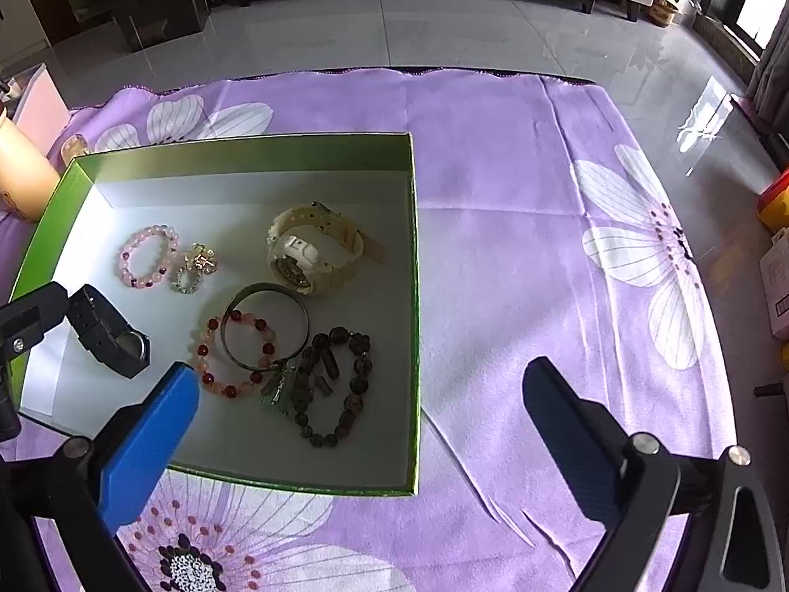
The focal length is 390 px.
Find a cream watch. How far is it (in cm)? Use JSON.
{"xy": [297, 261], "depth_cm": 23.5}
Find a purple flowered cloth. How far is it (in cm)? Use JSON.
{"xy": [554, 247], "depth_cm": 27.8}
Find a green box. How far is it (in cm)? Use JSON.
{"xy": [219, 192], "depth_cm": 29.5}
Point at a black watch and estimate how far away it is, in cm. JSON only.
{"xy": [103, 330], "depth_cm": 19.6}
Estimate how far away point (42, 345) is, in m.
0.22
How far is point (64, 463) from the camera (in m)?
0.05
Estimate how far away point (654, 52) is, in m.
1.31
